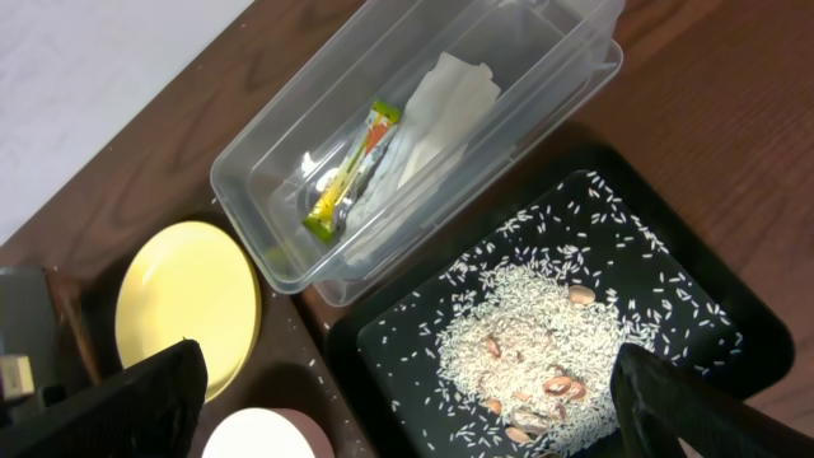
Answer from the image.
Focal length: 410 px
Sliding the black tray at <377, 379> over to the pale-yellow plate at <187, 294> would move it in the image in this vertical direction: up.
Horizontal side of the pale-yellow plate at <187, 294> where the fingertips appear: right
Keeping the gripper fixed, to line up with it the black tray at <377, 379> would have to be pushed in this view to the right.
